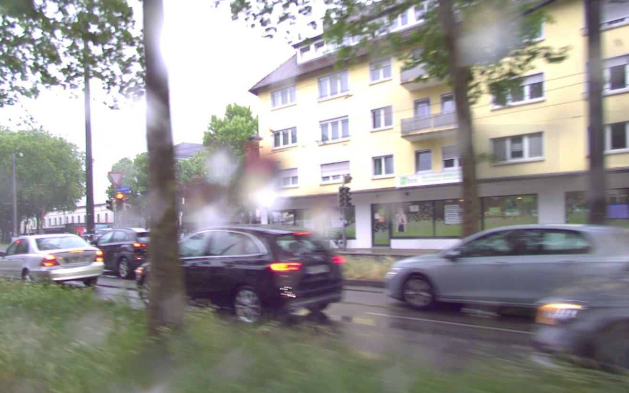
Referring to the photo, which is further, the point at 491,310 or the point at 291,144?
the point at 291,144

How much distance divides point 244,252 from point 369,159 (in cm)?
2207

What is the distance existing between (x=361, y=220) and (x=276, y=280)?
2251 cm

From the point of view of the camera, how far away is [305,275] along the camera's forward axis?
23.4 feet

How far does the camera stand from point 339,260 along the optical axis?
7639 mm

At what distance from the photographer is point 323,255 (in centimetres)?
724

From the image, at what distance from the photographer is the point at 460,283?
25.4 feet

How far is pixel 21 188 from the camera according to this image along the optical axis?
76.1 m

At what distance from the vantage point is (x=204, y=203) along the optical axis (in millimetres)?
76549

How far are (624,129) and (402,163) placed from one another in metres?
10.3

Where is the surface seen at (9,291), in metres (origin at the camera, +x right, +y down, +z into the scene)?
(-5.52, 1.66, 8.18)

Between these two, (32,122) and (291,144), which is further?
(291,144)

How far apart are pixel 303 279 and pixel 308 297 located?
0.27 m

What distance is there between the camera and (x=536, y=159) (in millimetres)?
23046

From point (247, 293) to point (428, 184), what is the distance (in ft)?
63.3

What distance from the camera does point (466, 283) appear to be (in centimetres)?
767

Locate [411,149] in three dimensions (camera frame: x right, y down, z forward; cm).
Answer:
(538, -254, 2699)

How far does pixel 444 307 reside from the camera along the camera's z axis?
321 inches

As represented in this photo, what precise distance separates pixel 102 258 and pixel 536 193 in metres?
19.4

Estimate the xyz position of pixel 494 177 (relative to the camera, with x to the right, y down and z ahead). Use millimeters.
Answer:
(8895, -891, 24103)

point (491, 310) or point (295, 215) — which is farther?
point (295, 215)

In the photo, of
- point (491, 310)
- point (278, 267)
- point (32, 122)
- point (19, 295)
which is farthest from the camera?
point (32, 122)

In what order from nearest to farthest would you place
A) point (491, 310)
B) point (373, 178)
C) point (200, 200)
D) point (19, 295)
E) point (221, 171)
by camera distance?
point (491, 310)
point (19, 295)
point (373, 178)
point (221, 171)
point (200, 200)
